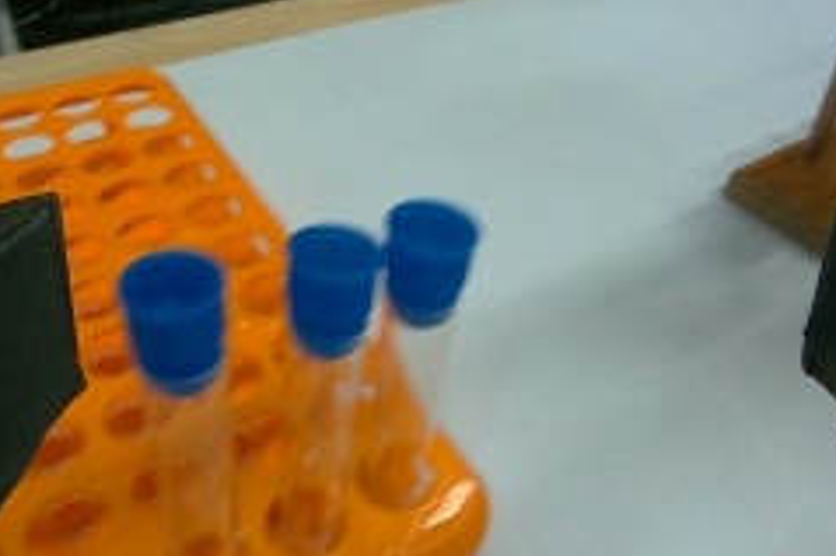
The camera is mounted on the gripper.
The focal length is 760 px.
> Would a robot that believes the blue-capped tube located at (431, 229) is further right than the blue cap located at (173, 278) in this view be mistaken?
no
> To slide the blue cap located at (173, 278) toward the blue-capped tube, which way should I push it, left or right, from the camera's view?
right
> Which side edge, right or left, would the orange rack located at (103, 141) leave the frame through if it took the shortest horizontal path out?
left
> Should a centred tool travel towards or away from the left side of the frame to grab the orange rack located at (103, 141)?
towards
